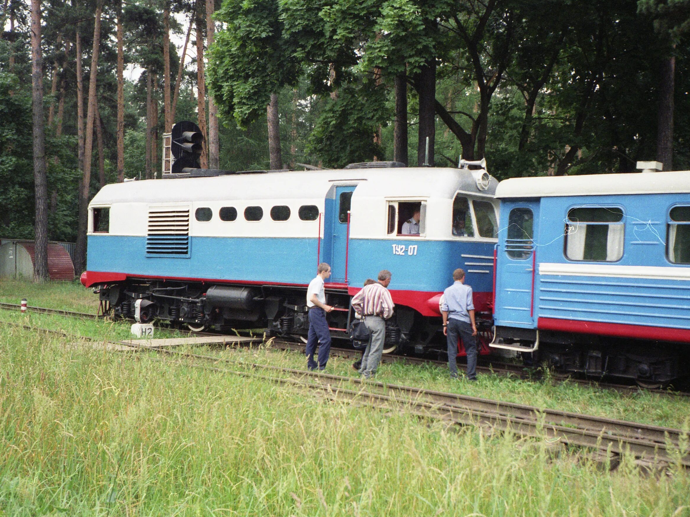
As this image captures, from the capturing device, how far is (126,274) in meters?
17.2

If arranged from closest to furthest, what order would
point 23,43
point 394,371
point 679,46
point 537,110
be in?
point 394,371 → point 679,46 → point 537,110 → point 23,43

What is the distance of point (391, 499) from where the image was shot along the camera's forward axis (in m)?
4.54

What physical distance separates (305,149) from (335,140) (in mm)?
2651

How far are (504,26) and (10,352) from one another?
1756 cm

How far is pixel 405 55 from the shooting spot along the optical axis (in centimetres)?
1621

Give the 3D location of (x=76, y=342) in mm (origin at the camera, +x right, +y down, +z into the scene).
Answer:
(-3647, 1141, 9545)

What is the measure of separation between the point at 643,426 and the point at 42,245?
90.0 feet

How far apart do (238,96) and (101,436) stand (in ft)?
46.5

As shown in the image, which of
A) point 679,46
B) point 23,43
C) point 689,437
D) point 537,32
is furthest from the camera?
point 23,43

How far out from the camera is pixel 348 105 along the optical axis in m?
20.5

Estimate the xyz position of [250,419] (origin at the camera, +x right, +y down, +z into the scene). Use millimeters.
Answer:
(-849, 1455, 6258)

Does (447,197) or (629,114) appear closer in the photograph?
(447,197)

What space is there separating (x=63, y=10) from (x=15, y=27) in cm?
640

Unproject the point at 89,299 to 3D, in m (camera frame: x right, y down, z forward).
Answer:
(-8.75, 1.41, 24.08)

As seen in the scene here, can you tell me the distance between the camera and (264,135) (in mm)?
42197

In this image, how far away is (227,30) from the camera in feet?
63.9

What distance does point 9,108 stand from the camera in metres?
30.2

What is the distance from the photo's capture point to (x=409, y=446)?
5.17m

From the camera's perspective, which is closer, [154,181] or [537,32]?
[154,181]

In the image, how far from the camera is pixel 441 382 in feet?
34.6

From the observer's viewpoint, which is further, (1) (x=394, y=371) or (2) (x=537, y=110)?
(2) (x=537, y=110)

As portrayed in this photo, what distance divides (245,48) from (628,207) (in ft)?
40.4
